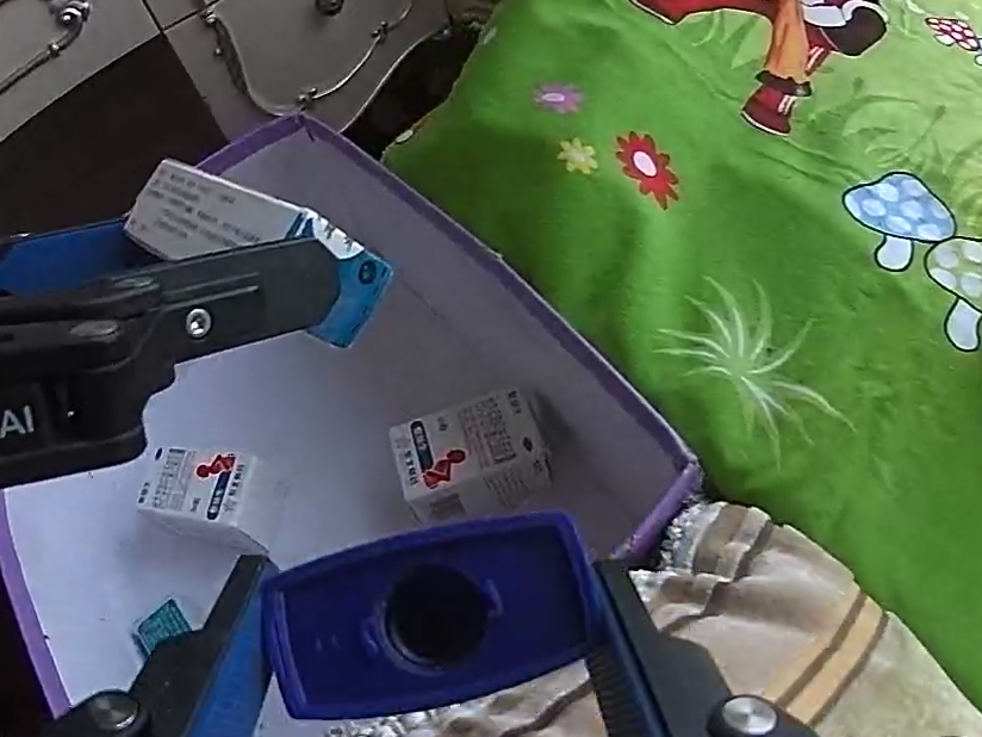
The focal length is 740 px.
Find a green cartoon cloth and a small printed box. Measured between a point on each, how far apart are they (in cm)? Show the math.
Green cartoon cloth: pixel (782, 131), depth ≈ 30.3 cm
Small printed box: pixel (478, 459), depth ≈ 33.4 cm
Gap in the image plane ≈ 21.0 cm
Depth gap = 33.4 - 30.3 = 3.1 cm
Straight-line distance = √(gap in the image plane² + depth gap²) = √(21.0² + 3.1²) = 21.2 cm
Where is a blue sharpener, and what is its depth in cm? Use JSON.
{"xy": [445, 615], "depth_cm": 11.2}
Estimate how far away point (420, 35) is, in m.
0.71
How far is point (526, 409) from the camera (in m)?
0.34
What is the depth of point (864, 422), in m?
0.22
